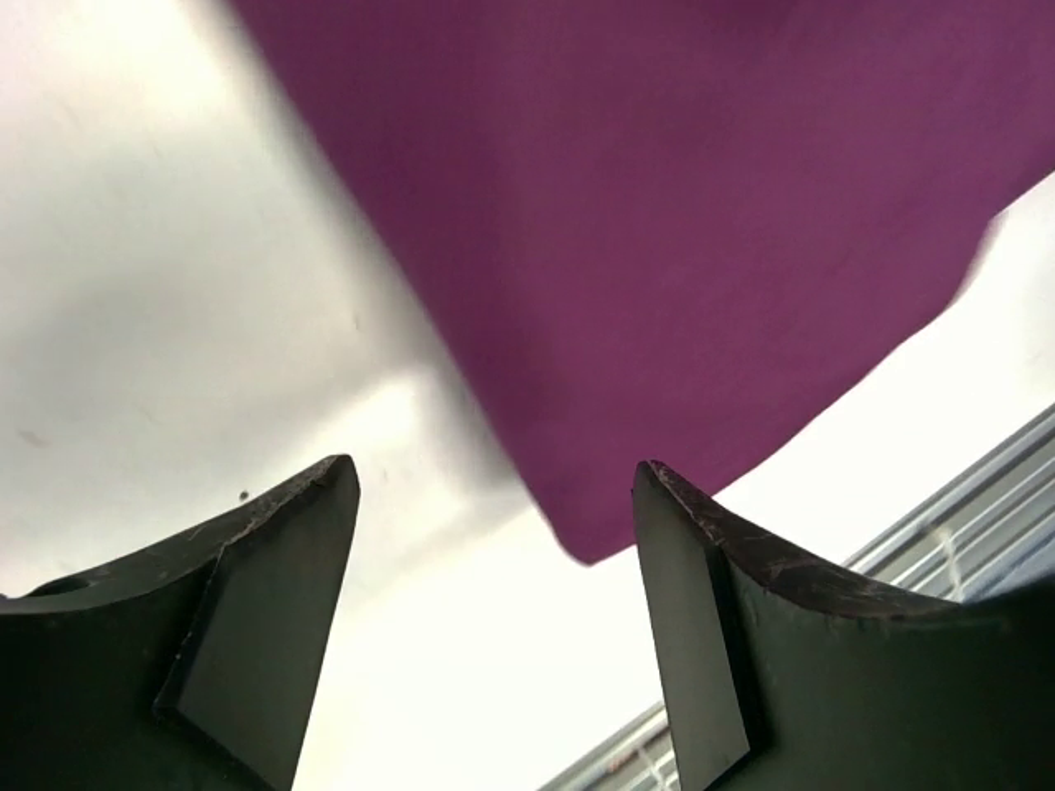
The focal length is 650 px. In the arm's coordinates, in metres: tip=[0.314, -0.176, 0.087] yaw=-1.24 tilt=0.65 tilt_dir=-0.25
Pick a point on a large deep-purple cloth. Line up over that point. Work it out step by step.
Large deep-purple cloth: at (665, 218)
Spot straight below the gripper: (415, 381)
Offset right in the image ≈ 0.085 m
Offset up in the image ≈ 0.050 m
Image right, in the arm's axes = (cos(yaw), sin(yaw)) = (cos(-1.24), sin(-1.24)) = (0.325, -0.946)
Image up, in the arm's axes = (-sin(yaw), cos(yaw)) = (0.946, 0.325)
Move = offset right × image right + offset up × image up = 0.085 × (0.325, -0.946) + 0.050 × (0.946, 0.325) = (0.075, -0.064) m
Target = tip + move = (0.314, -0.176) + (0.075, -0.064) = (0.389, -0.240) m
Length of the move = √(0.075² + (-0.064)²) = 0.099 m
Lined up before the move (within 0.02 m)? 0.099 ≥ 0.02, so no
